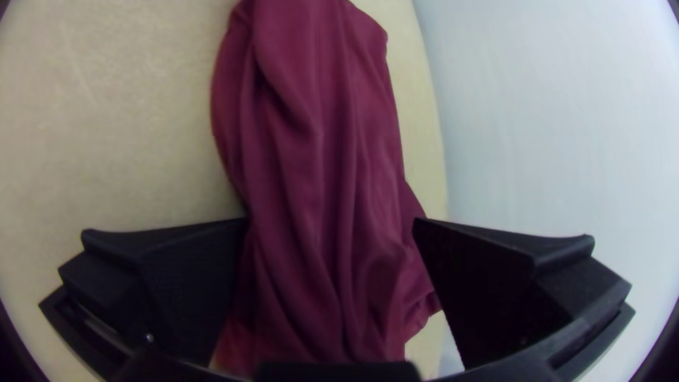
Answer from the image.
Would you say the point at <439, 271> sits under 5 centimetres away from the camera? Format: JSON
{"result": false}
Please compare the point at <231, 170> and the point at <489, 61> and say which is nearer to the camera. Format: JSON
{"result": "point at <231, 170>"}
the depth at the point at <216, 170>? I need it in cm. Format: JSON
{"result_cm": 8.9}
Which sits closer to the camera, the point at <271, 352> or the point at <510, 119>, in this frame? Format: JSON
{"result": "point at <271, 352>"}
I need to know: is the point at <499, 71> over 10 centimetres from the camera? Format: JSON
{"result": true}
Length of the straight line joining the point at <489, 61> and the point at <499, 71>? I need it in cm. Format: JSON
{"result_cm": 2.4}
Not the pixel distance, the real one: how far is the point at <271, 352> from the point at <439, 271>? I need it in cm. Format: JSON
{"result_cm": 7.5}
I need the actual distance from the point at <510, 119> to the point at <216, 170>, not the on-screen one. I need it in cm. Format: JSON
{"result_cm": 37.8}
